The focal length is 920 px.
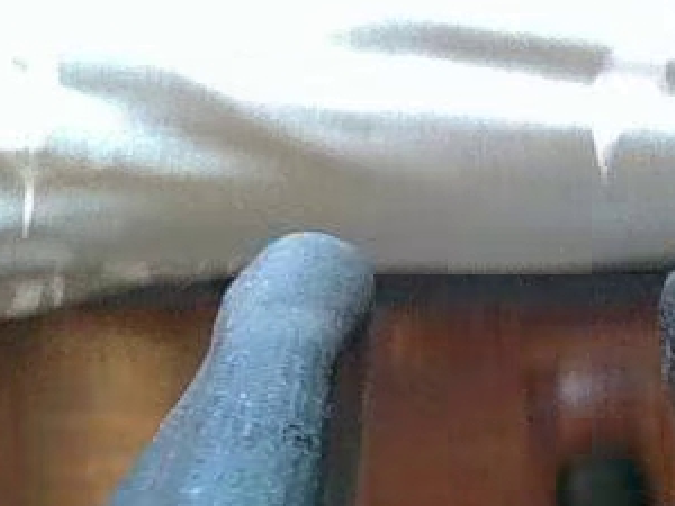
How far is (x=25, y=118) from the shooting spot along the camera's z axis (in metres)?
0.297

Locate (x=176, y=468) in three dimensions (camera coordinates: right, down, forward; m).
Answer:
(-0.011, 0.015, 0.064)

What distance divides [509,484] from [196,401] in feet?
2.213

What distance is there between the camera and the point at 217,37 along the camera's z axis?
281 millimetres

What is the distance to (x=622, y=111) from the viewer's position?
25.9cm

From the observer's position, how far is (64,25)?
292 mm

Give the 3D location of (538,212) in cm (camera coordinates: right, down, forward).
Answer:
(6.6, -1.3, 29.1)

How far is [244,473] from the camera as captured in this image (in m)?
0.063

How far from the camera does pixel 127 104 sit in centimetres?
29.0

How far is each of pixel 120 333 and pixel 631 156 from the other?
21.93 inches

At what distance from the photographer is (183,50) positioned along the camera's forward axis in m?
0.284

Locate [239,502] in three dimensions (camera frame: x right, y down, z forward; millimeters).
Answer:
(-6, 16, 61)

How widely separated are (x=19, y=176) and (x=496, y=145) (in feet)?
0.507

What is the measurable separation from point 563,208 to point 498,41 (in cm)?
6.1

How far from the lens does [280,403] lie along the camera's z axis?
69 mm

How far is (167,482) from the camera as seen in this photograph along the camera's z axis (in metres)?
0.063

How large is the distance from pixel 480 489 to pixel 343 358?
0.667m
